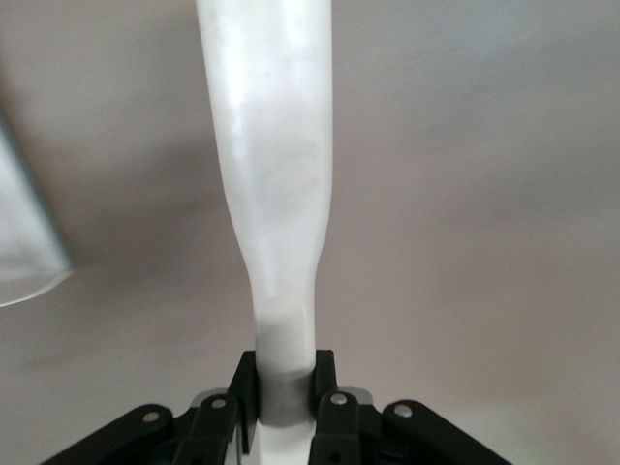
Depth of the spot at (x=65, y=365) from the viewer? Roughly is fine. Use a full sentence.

Relative to the camera, the spot at (x=65, y=365) sits at a depth of 17 inches.

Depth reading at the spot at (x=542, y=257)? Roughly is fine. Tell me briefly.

The depth of the spot at (x=542, y=257) is 15 inches.

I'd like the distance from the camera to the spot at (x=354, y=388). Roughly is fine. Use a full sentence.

The distance from the camera to the spot at (x=354, y=388) comes out to 5 inches.

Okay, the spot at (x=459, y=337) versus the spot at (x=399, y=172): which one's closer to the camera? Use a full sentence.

Between the spot at (x=399, y=172) and the spot at (x=459, y=337), the nearer to the camera turns out to be the spot at (x=399, y=172).

